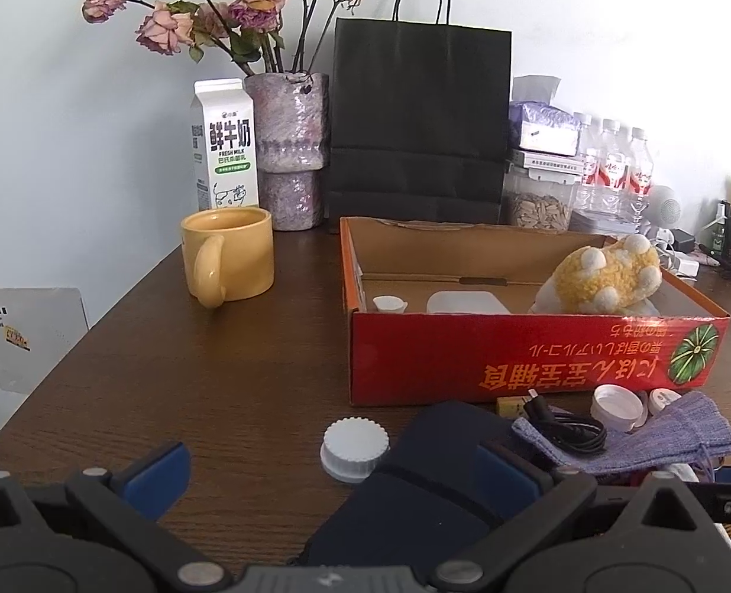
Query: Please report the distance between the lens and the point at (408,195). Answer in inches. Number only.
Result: 25.1
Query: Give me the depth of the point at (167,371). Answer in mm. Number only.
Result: 320
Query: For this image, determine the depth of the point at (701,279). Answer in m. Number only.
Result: 0.619
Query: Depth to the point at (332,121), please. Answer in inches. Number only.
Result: 23.6
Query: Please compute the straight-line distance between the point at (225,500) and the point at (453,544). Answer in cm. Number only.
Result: 12.5
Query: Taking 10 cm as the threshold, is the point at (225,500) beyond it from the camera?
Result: Yes.
